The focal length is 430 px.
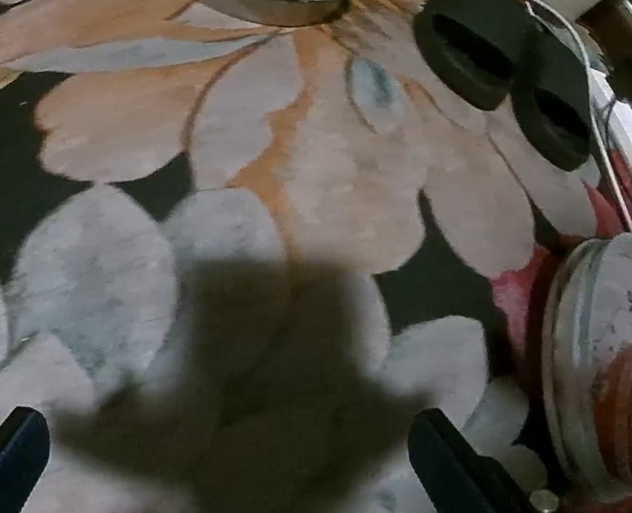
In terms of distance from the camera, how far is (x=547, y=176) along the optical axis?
1.115 feet

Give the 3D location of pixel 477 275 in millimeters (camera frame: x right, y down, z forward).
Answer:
(105, 11, 267)

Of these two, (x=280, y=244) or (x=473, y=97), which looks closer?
(x=280, y=244)

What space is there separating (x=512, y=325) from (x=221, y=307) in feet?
0.622

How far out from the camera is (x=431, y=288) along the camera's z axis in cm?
24.9

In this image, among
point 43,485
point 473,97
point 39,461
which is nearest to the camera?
point 39,461

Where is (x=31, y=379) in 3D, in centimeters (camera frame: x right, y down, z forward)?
(-12.5, 5.4, 15.7)

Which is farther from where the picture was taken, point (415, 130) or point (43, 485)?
point (415, 130)

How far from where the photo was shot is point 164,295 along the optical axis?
0.193 meters

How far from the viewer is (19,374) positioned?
155 millimetres

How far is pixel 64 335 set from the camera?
0.555 ft

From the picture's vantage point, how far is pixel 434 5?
1.053 ft

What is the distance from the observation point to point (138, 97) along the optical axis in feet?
0.733

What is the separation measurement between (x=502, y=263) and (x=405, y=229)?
82 millimetres

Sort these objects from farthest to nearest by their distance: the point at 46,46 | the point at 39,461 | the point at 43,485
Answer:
the point at 46,46 → the point at 43,485 → the point at 39,461

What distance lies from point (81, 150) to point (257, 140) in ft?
0.322

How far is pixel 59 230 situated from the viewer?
184 mm

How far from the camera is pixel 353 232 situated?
242 mm

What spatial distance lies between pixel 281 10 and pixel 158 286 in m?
0.207

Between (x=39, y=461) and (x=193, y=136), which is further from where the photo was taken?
(x=193, y=136)

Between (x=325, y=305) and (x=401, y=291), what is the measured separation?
4.8 cm

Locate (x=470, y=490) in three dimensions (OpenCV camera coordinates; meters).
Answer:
(0.035, 0.048, 0.078)

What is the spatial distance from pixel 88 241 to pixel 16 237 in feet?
0.126
